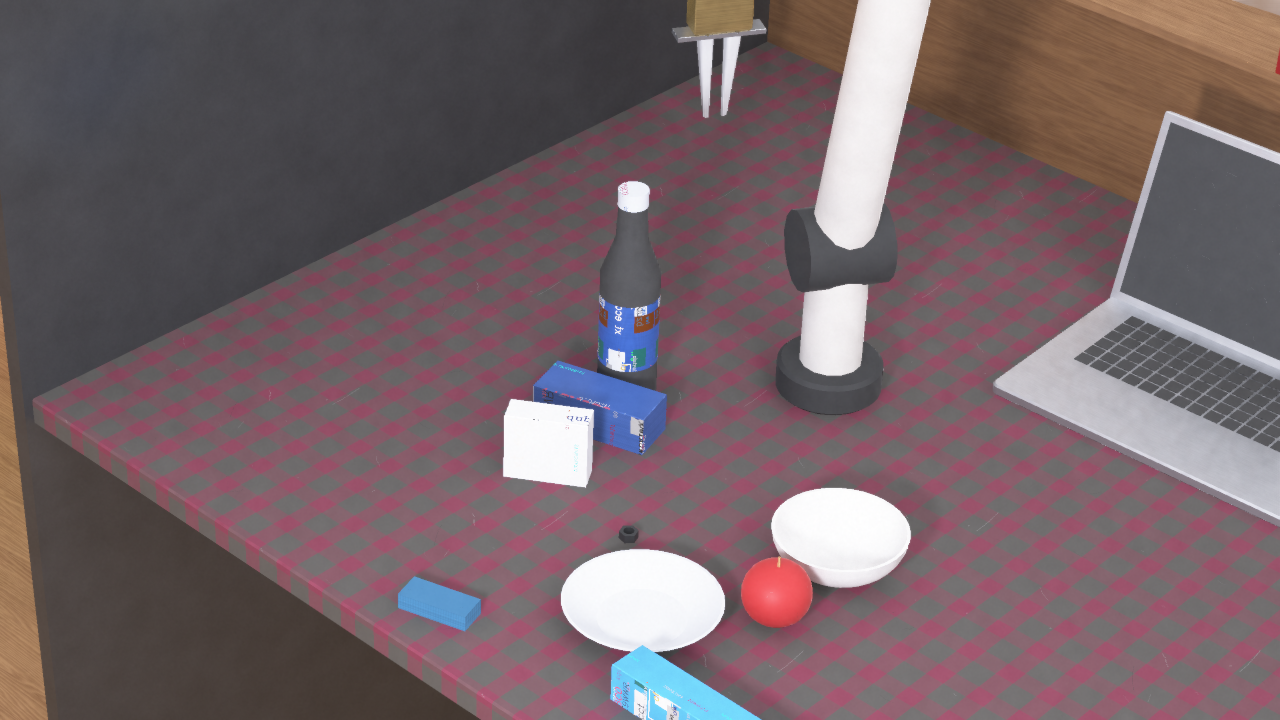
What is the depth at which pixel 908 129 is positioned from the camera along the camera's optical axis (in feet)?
10.602

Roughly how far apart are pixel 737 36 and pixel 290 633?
33.83 inches

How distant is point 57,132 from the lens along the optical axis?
2.594 metres

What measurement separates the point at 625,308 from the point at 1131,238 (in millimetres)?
579

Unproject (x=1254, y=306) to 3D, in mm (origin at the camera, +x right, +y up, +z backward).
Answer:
(629, 55, -2813)

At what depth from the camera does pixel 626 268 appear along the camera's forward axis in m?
2.655

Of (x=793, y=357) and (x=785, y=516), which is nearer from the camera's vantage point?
(x=785, y=516)

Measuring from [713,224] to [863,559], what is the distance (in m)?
0.615

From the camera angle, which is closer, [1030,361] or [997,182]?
[1030,361]

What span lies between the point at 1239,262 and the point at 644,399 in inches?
25.30

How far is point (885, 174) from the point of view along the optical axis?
258.3cm

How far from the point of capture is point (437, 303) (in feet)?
9.451

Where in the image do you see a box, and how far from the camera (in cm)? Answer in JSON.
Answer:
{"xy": [611, 403], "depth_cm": 266.2}

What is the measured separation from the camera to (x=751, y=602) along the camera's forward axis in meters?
2.426

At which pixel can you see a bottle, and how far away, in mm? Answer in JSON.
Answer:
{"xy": [630, 295], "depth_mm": 2664}

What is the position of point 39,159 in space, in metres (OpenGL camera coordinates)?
(-0.566, 0.189, -2.591)

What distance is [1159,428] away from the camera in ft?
8.897

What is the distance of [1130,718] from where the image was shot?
93.12 inches

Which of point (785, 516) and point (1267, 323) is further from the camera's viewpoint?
point (1267, 323)
